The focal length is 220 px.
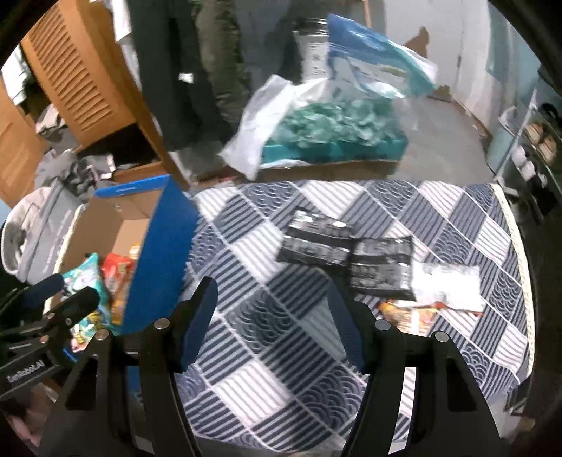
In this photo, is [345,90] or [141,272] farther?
[345,90]

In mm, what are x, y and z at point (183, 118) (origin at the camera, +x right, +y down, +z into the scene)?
(-240, -296, 499)

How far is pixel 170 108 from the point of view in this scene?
0.467 m

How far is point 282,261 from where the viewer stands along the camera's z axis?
1.013 ft

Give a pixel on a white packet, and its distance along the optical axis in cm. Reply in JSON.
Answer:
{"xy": [447, 287], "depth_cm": 20.0}

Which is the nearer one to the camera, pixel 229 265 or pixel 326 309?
pixel 326 309

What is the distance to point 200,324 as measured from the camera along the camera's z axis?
0.086 m

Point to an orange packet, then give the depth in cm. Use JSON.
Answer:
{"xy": [409, 315], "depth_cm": 20.2}

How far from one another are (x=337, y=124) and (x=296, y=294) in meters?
0.340

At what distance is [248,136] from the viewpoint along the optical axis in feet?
1.503

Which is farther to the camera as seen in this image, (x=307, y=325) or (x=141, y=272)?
(x=307, y=325)

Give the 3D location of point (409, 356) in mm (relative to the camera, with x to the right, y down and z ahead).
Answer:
(52, 48, 58)

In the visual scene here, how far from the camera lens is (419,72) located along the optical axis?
219mm

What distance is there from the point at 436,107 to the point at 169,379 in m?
1.813

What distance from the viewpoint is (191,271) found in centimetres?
32.4

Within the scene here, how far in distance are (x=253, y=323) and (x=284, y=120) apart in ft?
1.317

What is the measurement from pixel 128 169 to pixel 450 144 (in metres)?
1.700

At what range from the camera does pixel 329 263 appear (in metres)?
0.275

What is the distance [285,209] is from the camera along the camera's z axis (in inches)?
13.66
